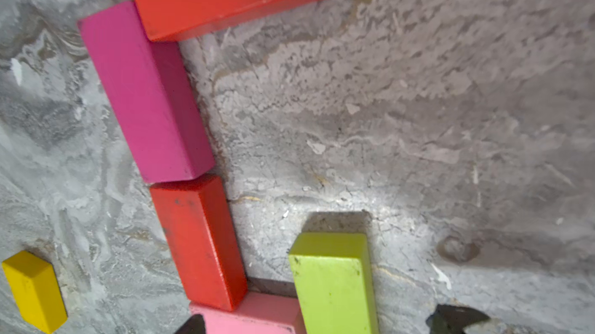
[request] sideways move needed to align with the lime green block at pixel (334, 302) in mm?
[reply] right by 5 mm
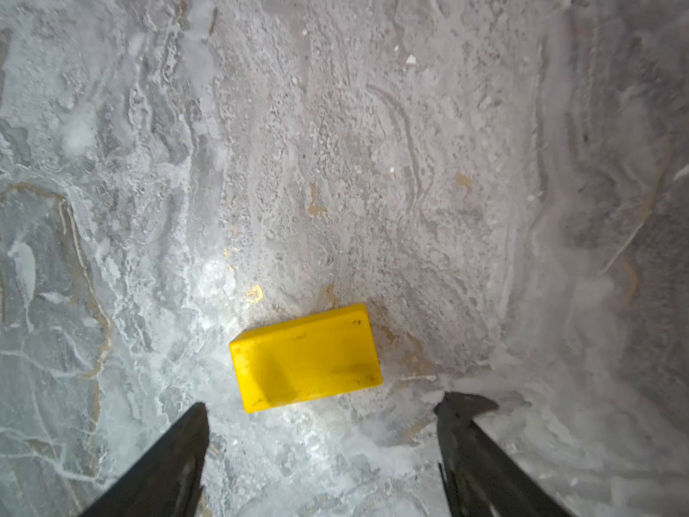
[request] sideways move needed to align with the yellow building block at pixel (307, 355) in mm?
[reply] left by 8 mm
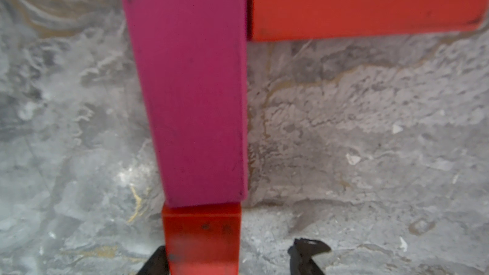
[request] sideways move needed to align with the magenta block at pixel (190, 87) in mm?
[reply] left by 11 mm
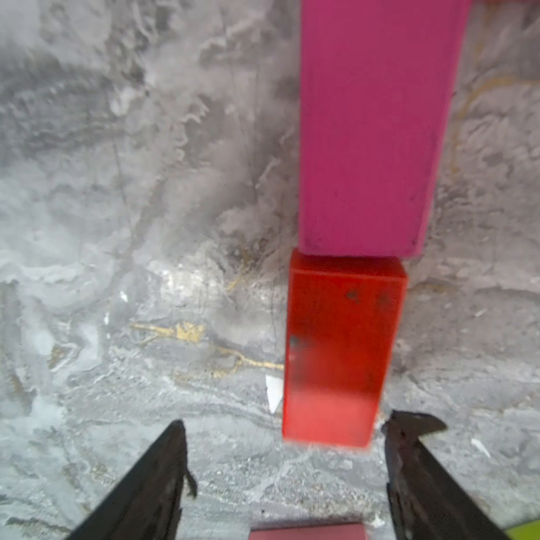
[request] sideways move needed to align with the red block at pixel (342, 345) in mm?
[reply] right by 14 mm
